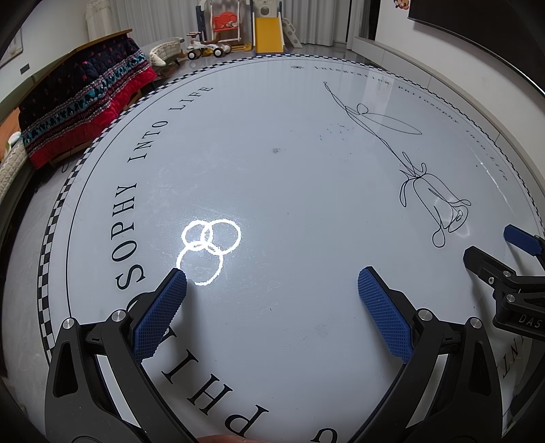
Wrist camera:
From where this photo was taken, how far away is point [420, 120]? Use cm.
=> 24.0 centimetres
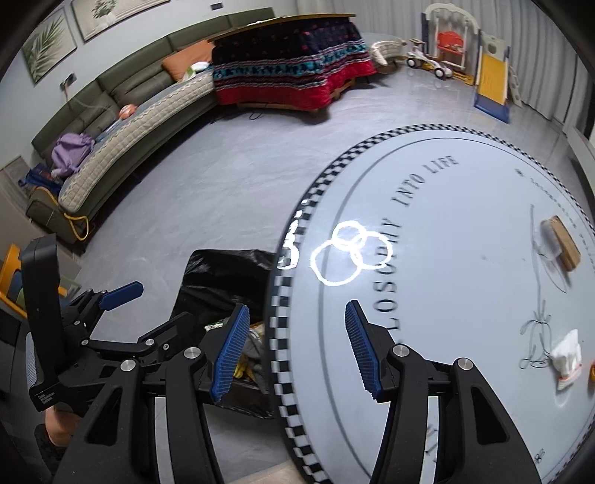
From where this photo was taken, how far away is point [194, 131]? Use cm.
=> 151.5 centimetres
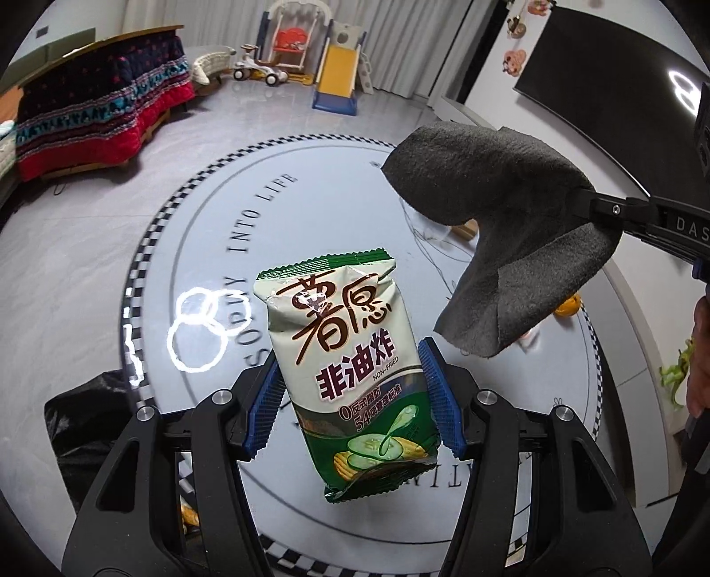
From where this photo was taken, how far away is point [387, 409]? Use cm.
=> 8.7 centimetres
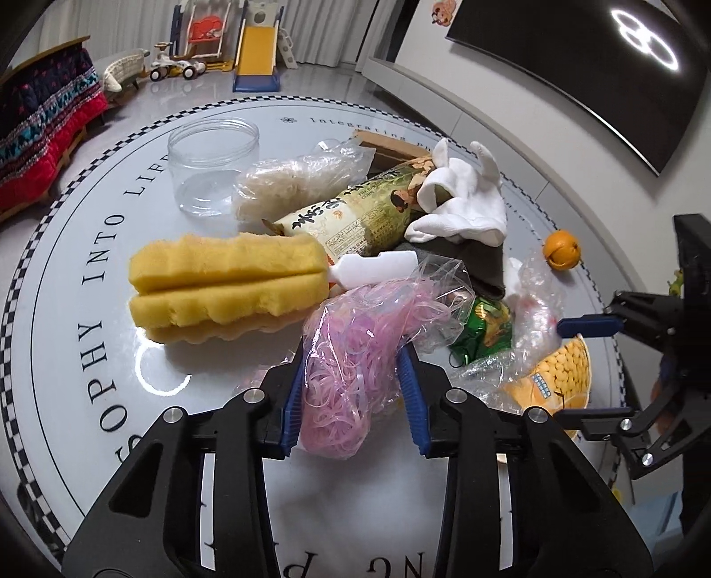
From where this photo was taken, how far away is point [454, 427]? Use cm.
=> 6.6 centimetres
